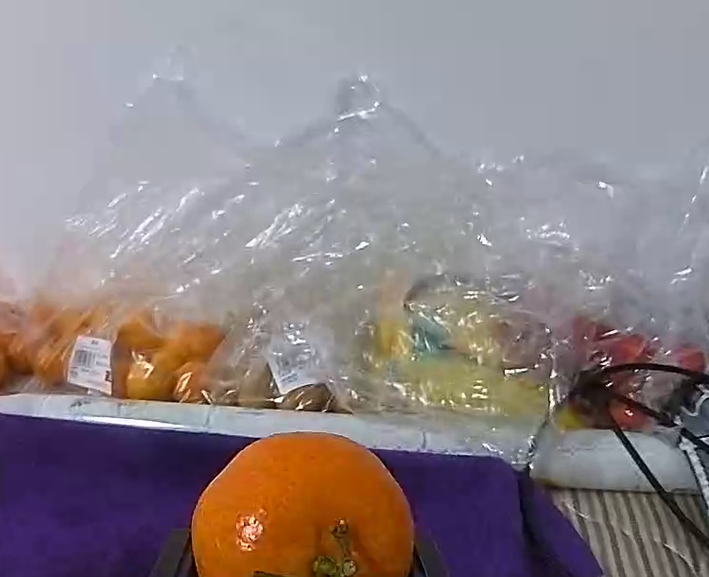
nearer item, the spot at pixel (677, 138) vs the spot at pixel (369, 393)	spot at pixel (369, 393)
depth diff the spot at pixel (333, 250) - the spot at pixel (192, 417) (cm)	6.0
deeper of the spot at pixel (32, 77) and the spot at pixel (1, 478)	spot at pixel (32, 77)
the spot at pixel (1, 478) / the spot at pixel (305, 429) distance (cm)	19.2
depth reading for the spot at pixel (305, 429) (cm)	30.6
distance from the spot at pixel (192, 417) to the spot at pixel (333, 250) (cm)	13.9
